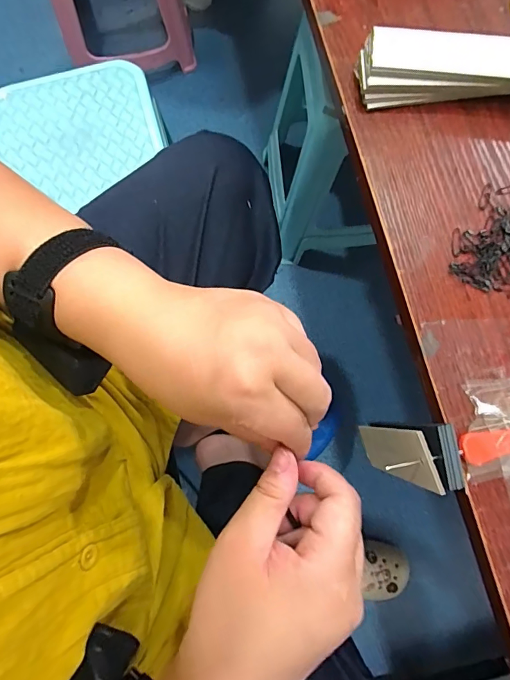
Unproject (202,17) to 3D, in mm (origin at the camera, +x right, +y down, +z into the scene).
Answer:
(-145, -887, 1092)

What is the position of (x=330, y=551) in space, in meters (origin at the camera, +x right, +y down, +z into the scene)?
(0.034, 0.096, 0.197)

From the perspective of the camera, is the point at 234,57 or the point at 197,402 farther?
the point at 234,57

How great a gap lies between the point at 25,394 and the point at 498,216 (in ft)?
0.954

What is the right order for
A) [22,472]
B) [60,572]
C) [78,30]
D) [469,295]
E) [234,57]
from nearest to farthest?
[22,472] < [60,572] < [469,295] < [78,30] < [234,57]

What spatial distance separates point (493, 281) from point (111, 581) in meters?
0.283

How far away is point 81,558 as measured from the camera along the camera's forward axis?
230mm

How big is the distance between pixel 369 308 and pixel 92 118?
2.311 feet

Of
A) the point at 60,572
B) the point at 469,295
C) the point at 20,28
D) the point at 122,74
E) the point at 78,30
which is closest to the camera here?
the point at 60,572

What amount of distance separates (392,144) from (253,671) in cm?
29.6

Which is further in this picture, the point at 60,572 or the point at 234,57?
the point at 234,57

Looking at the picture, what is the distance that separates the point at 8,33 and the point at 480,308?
173.7 centimetres

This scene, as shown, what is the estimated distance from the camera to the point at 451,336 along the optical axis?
0.245 metres

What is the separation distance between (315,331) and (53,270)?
848 millimetres

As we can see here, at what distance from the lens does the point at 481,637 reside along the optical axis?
0.889 m

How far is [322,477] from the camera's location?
8.94 inches

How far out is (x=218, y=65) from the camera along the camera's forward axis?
115.1 cm

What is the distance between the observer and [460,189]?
0.858ft

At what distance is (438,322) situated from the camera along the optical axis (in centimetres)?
24.6

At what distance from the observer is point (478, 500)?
0.739ft

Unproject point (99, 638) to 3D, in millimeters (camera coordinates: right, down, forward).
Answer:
(-90, 170, 244)

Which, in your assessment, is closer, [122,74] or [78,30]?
[122,74]

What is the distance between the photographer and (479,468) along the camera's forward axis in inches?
8.99
